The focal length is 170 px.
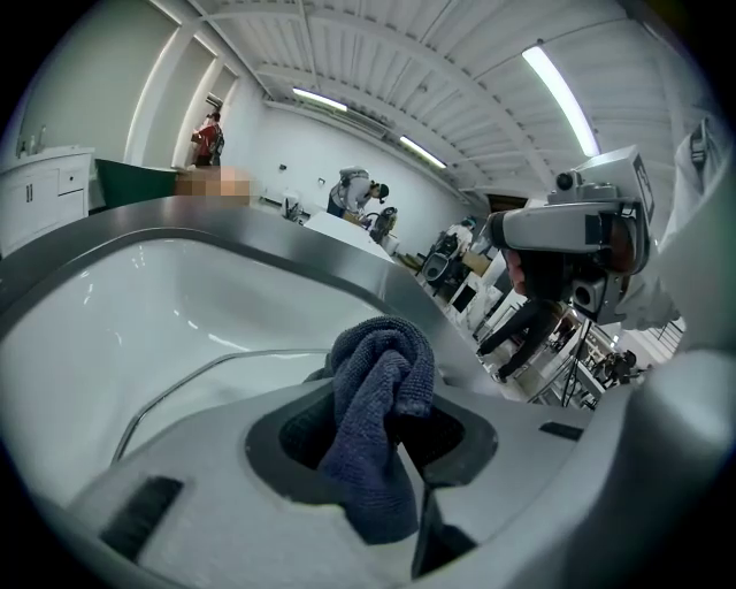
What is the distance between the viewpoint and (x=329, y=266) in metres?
0.201

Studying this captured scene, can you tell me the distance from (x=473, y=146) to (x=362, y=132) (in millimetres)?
2438

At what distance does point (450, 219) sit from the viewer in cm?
468.3

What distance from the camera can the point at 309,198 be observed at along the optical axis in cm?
419.3

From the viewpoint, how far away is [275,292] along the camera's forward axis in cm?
17.0

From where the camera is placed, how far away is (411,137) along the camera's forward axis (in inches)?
113.11

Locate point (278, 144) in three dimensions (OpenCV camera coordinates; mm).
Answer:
(-2180, -3726, 3263)

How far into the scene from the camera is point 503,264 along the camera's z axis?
7.730ft

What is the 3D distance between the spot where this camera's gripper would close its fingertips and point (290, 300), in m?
0.119

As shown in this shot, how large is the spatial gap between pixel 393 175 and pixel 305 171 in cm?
229.5

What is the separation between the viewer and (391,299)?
209 mm

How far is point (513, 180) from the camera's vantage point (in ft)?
7.963

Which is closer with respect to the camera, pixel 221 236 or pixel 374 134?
pixel 221 236

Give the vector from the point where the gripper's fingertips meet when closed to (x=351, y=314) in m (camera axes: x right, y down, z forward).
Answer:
(-0.025, -0.030, 0.084)

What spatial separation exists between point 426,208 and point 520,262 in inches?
205.35

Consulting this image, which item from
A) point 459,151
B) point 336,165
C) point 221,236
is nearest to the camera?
point 221,236

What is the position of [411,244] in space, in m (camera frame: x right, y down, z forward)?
(1.332, -1.468, 4.989)

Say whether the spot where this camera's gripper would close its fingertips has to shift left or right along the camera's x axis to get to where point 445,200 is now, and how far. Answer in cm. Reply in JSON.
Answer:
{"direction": "right", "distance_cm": 227.5}

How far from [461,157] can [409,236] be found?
2.489 metres

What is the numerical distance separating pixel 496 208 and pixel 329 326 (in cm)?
522.1

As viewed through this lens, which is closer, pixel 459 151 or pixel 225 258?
pixel 225 258

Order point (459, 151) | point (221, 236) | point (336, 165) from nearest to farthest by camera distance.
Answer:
point (221, 236) → point (459, 151) → point (336, 165)

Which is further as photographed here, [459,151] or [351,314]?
[459,151]

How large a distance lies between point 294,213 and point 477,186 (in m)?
4.420

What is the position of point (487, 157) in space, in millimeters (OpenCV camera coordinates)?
(2106, -2391, 2202)

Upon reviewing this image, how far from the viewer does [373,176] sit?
13.122 feet
